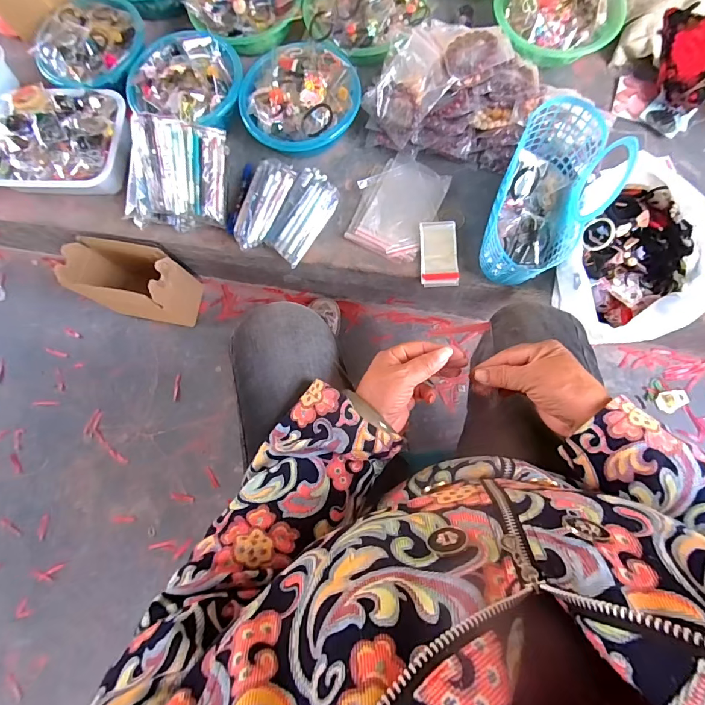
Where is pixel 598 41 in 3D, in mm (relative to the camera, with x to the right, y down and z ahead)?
(478, -605, 741)

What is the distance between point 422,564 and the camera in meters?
0.223

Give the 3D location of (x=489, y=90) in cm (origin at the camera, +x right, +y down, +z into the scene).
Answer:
(24.2, -46.1, 67.8)

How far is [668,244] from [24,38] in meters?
1.346

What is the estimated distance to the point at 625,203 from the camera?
639 millimetres

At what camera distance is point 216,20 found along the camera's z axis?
773 mm

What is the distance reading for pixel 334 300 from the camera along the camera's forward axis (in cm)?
91.2

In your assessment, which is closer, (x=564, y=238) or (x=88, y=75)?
(x=564, y=238)

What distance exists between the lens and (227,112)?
0.772 m

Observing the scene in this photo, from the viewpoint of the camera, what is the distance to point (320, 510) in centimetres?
33.1

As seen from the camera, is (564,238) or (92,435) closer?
(564,238)

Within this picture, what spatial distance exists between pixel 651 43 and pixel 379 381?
0.910 m

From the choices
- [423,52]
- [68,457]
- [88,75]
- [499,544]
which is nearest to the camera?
[499,544]

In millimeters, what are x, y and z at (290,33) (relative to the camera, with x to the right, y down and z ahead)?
(-127, -662, 814)

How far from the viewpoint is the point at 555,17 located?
0.727 m

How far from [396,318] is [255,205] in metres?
0.385

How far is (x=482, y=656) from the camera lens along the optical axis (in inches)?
5.58

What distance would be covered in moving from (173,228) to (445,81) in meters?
0.567

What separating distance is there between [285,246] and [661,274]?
2.117ft

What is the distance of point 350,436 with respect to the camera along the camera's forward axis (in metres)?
0.348

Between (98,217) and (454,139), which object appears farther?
(98,217)

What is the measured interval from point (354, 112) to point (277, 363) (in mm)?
560

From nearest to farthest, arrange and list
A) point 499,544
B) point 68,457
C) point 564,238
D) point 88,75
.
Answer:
point 499,544 → point 564,238 → point 88,75 → point 68,457
